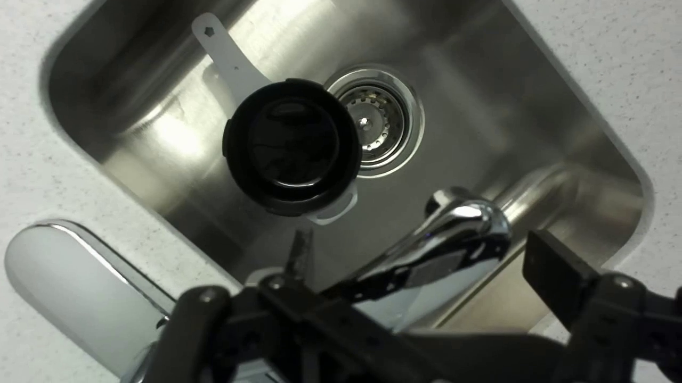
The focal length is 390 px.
**Question:** Find the distance between the spot at pixel x=54, y=50 and the camera.
**Answer:** The range from the camera to the spot at pixel x=54, y=50 is 23.8 centimetres.

**Question:** How far off is the steel sink at x=469, y=100 from the black pot at x=293, y=149?
**Answer:** The black pot at x=293, y=149 and the steel sink at x=469, y=100 are 19.6 centimetres apart.

**Question:** Is the spot at pixel x=91, y=197 more remote from the camera than the steel sink at x=469, y=100?
**Answer:** no

**Question:** Camera distance of the black pot at x=293, y=149?
**Answer:** The camera sees the black pot at x=293, y=149 at a depth of 34.0 centimetres.

**Question:** What's the distance between the spot at pixel x=54, y=50 and the spot at pixel x=398, y=31?
**Answer:** The distance from the spot at pixel x=54, y=50 to the spot at pixel x=398, y=31 is 28.7 centimetres.

**Question:** What's nearer the camera in this picture, the spot at pixel x=25, y=117 or the spot at pixel x=510, y=254?
**Answer:** Weighing the spot at pixel x=25, y=117 against the spot at pixel x=510, y=254 for camera distance, the nearer is the spot at pixel x=25, y=117.

**Question:** What is the distance between the camera and the spot at pixel x=466, y=148?
**Answer:** The picture puts the spot at pixel x=466, y=148 at a depth of 42.3 centimetres.

**Question:** Camera-to-spot at pixel x=398, y=31 range?
**Answer:** Relative to the camera, the spot at pixel x=398, y=31 sits at a depth of 39.1 centimetres.

